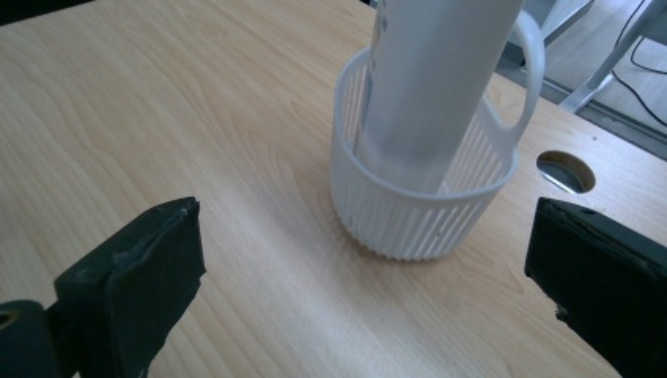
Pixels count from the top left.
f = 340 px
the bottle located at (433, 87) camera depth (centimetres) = 14.1
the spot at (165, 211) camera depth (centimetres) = 7.8
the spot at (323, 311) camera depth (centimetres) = 21.9
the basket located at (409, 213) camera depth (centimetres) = 18.1
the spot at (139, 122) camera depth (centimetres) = 31.5
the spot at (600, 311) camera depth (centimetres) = 6.9
